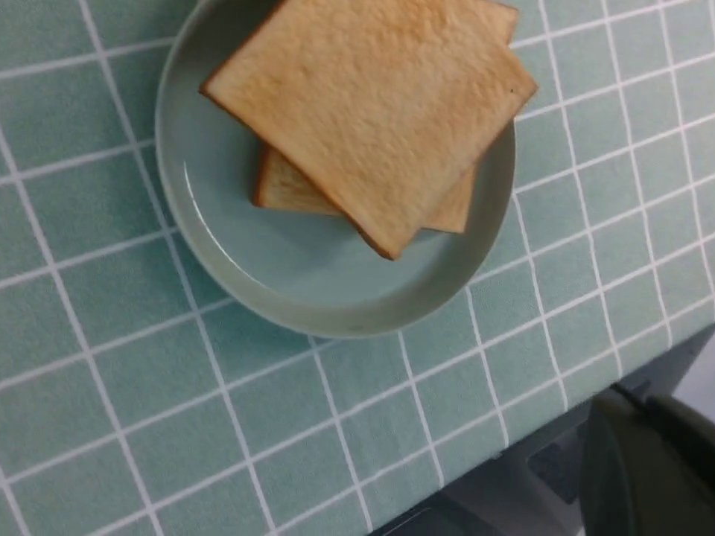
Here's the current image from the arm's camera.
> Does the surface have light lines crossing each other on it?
Yes, it has white lines that form a grid.
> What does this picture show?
Slices of toasted bread are stacked on a round, pale green-grey plate on a green surface with a white grid pattern, with dark gripper parts at the lower right.
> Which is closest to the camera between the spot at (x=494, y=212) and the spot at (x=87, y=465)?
The spot at (x=87, y=465)
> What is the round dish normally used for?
It is normally used for holding and serving food.
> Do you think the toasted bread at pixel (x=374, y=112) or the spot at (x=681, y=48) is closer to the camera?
The toasted bread at pixel (x=374, y=112)
